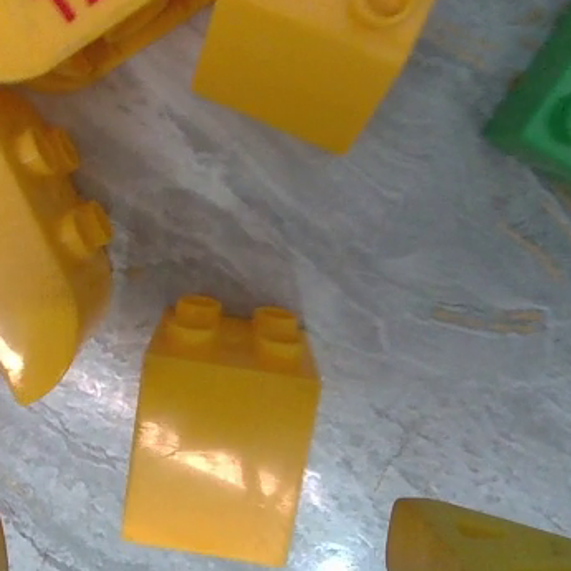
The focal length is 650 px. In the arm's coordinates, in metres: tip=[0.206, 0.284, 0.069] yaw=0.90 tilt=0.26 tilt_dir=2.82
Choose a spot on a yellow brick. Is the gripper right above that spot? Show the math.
Yellow brick: at (219, 439)
Spot straight below the gripper: (208, 463)
Offset right in the image ≈ 0.002 m
Offset up in the image ≈ 0.005 m
Image right, in the arm's axes = (cos(yaw), sin(yaw)) = (cos(0.90), sin(0.90)) = (0.622, 0.783)
Image up, in the arm's axes = (-sin(yaw), cos(yaw)) = (-0.783, 0.622)
Move = offset right × image right + offset up × image up = 0.002 × (0.622, 0.783) + 0.005 × (-0.783, 0.622) = (-0.003, 0.005) m
Goal = tip + move = (0.206, 0.284) + (-0.003, 0.005) = (0.203, 0.289) m
Length of the move = √((-0.003)² + 0.005²) = 0.006 m
Lined up (within 0.02 m)? 0.006 < 0.02, so yes
